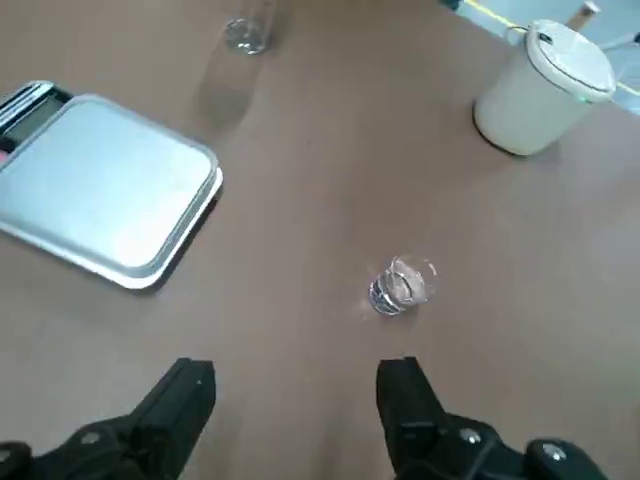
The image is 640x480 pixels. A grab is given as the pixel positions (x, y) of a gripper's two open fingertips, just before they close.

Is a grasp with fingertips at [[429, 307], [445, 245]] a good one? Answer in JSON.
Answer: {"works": false, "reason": "slips"}

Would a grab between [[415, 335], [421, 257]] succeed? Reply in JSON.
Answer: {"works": true}

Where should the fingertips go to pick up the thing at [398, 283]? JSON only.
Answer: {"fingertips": [[379, 257], [422, 315]]}

